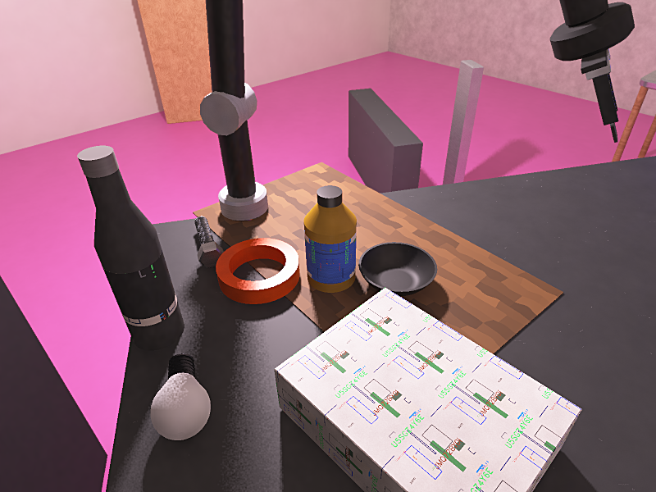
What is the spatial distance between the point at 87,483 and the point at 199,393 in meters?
0.732

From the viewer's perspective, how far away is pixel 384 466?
34.3 cm

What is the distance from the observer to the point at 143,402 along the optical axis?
1.524 feet

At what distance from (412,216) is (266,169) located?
1586 millimetres

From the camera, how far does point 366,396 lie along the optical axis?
1.285 ft

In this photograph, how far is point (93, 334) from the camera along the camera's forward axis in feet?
4.504

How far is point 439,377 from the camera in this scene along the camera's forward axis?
0.406 meters

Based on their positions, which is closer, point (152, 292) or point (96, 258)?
point (152, 292)

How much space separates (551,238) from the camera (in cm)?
67.5

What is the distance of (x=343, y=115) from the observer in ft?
9.078

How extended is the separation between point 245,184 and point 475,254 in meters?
0.358

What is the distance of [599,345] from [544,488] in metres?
0.197

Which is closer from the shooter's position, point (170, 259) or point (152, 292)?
point (152, 292)

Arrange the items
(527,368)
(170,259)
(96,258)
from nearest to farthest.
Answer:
(527,368) → (170,259) → (96,258)

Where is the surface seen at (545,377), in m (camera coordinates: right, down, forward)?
(0.230, 0.139, 0.478)

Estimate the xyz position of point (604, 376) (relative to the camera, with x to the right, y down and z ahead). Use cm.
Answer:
(29.2, 13.8, 47.8)

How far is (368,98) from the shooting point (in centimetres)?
200.0

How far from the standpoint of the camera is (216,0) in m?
0.544

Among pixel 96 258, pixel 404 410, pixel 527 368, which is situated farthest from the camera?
pixel 96 258

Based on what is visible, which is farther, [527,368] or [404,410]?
[527,368]

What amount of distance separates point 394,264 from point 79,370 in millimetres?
1067

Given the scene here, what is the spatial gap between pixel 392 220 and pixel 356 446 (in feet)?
1.377

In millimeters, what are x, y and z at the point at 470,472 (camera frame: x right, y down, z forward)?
(106, 169, 338)
